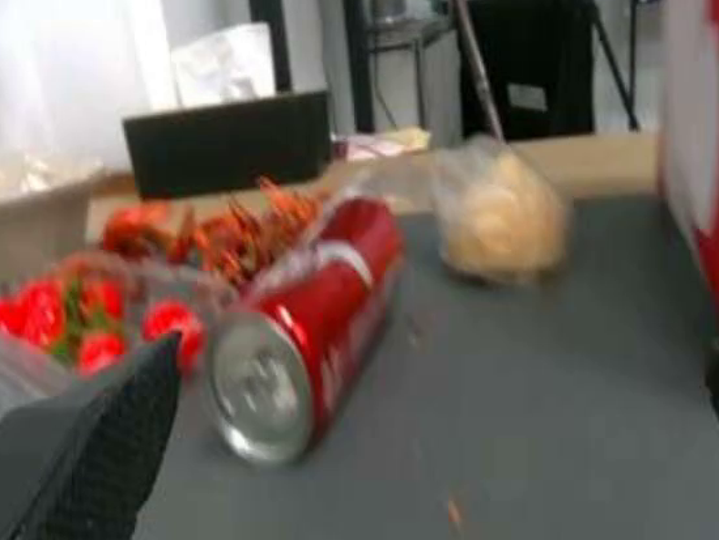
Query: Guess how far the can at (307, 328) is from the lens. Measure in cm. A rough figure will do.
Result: 27 centimetres.
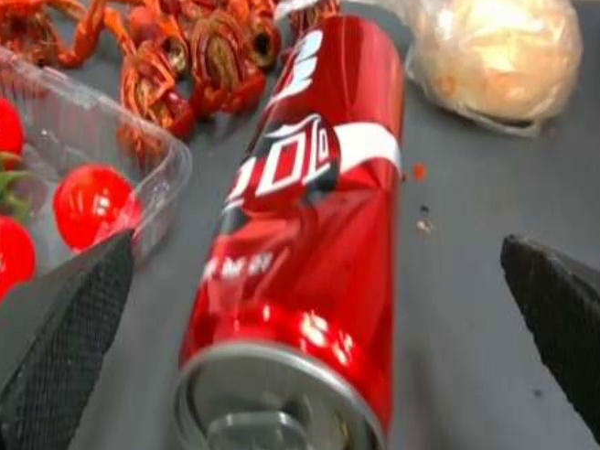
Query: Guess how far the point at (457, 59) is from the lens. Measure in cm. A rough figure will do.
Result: 23 centimetres.
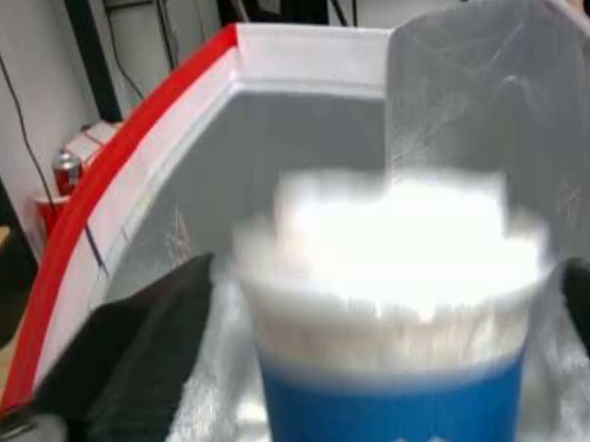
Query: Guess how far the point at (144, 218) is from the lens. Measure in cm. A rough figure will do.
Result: 23 centimetres.
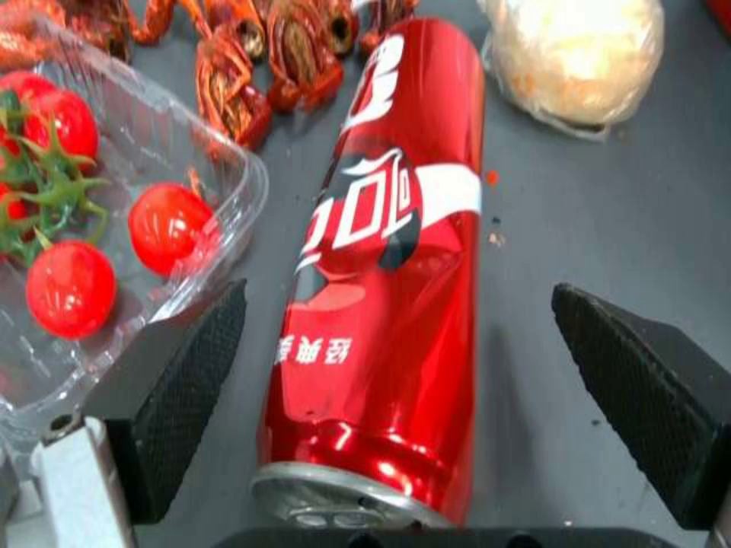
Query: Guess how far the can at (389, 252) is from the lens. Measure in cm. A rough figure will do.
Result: 10 centimetres.
